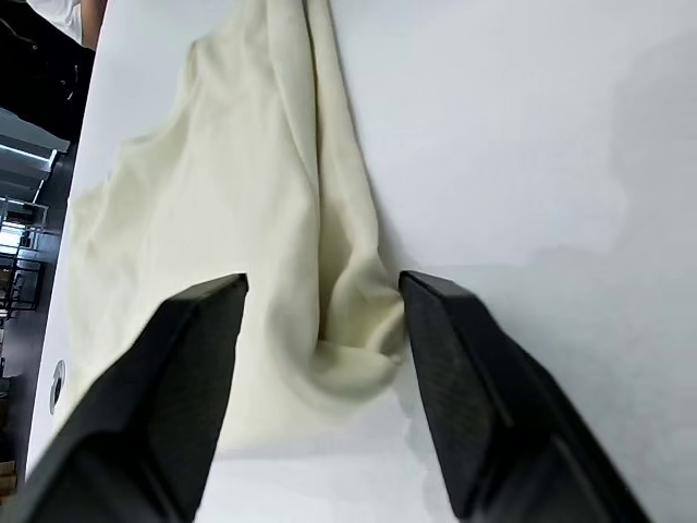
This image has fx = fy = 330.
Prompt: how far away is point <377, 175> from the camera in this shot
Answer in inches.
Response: 4.6 in

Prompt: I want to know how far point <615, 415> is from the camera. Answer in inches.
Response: 2.9 in

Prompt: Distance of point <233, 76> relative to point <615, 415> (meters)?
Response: 0.238 m

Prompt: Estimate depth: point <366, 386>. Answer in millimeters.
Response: 99 mm

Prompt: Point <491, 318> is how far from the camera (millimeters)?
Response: 65 mm

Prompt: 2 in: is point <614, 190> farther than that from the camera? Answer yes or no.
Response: Yes

